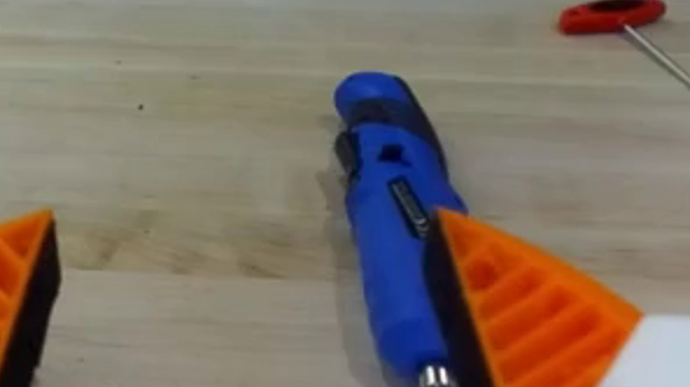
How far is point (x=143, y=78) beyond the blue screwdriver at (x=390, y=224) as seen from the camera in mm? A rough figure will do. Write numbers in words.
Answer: one hundred fifty-four millimetres
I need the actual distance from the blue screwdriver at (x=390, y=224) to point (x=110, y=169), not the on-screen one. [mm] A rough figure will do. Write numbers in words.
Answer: one hundred seventy-one millimetres
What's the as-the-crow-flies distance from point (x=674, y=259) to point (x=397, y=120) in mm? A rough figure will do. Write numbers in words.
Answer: one hundred forty-nine millimetres
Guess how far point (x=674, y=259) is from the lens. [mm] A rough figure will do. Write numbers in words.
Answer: four hundred thirty-nine millimetres
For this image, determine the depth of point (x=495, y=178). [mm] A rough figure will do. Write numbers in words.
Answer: four hundred eighty millimetres
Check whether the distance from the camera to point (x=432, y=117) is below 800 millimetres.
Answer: yes
